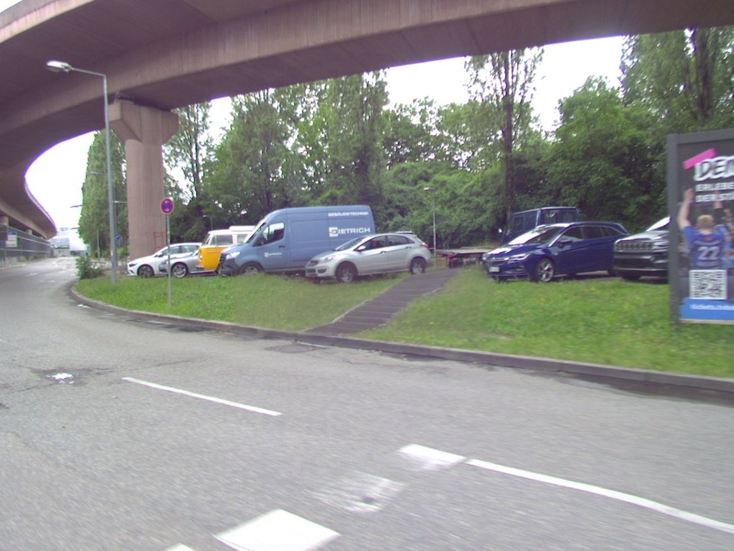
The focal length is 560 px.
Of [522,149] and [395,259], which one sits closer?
[395,259]

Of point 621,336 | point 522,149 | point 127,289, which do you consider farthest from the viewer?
point 522,149

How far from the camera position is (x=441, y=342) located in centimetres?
877

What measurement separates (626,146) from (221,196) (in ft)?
104

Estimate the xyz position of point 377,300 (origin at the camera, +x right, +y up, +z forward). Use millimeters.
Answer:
(207, -478, 10856)

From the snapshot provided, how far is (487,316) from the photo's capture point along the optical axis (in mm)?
10498

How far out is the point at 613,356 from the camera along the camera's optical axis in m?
7.40

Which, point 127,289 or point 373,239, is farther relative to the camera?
point 127,289

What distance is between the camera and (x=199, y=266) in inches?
863

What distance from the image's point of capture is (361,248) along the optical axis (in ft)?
59.0

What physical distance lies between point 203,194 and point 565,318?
55.4 meters

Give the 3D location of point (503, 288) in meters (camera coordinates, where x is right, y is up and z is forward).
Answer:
(3.12, -0.28, 13.00)

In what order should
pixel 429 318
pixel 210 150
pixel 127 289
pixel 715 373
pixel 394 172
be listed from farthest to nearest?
pixel 210 150 > pixel 394 172 > pixel 127 289 > pixel 429 318 > pixel 715 373

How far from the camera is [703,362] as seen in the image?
697 centimetres

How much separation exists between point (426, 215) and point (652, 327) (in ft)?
102

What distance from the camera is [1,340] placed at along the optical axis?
1088cm

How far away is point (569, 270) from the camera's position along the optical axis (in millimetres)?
14286

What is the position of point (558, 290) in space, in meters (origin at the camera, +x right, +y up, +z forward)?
(4.16, -0.32, 12.37)

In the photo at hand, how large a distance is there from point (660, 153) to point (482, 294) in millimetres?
27775

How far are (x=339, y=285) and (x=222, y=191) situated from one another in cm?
4080

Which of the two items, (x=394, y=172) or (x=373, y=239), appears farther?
(x=394, y=172)

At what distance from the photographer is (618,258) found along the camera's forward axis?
1324 centimetres

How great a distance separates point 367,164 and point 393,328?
31653 millimetres
